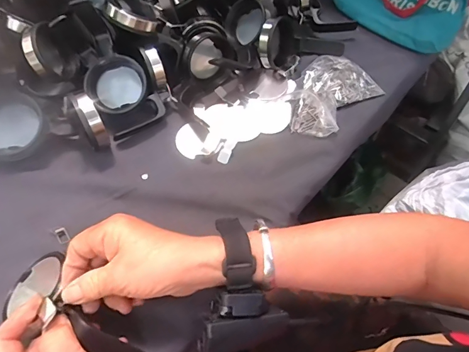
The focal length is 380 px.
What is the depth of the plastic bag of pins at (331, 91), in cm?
51.9
